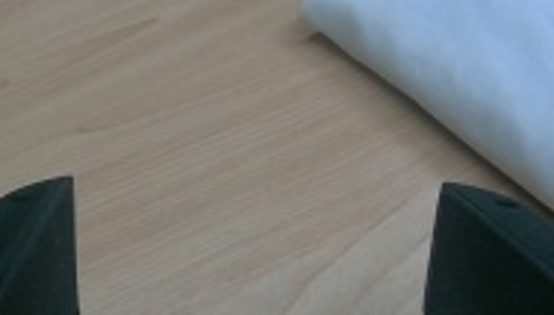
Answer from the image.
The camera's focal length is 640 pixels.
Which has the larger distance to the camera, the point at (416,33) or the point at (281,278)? point at (416,33)
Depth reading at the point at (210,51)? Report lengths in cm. 26.7
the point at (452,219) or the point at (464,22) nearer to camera point at (452,219)
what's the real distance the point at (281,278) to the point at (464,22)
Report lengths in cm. 10.2
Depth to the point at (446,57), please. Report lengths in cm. 21.3
